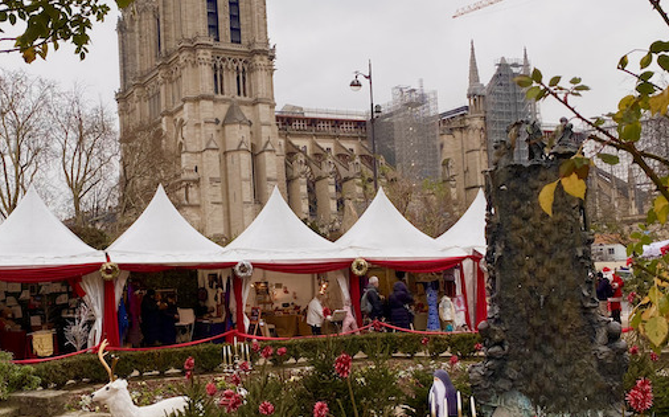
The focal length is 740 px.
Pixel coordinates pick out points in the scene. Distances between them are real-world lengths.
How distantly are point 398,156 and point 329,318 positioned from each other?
53286 millimetres

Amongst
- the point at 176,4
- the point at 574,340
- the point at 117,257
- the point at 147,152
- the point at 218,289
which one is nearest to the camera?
the point at 574,340

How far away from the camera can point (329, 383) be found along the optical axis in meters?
8.55

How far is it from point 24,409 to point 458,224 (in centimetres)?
1264

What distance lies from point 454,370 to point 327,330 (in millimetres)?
5753

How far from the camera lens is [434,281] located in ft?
67.3

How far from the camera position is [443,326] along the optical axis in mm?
18546

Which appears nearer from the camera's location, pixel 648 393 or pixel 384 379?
pixel 648 393

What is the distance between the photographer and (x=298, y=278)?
22.6 meters

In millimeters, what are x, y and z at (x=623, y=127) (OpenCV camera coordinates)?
(699, -196, 1855)

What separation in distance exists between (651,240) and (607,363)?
5.31 meters

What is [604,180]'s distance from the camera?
66057mm

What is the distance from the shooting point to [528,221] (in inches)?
295

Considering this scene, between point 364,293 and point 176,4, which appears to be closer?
point 364,293

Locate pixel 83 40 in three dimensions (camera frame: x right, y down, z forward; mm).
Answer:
(-1095, -734, 3188)

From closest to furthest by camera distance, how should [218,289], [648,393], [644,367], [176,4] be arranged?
[648,393], [644,367], [218,289], [176,4]

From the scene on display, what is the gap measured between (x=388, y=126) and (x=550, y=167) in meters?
67.3

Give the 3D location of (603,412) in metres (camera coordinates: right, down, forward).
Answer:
(2.48, 1.88, 7.07)

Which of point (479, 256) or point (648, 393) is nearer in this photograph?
point (648, 393)

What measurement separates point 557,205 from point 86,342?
1122cm

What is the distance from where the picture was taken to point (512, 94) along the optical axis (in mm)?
72532

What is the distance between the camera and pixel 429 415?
8970 mm

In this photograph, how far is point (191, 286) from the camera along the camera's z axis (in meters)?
22.5
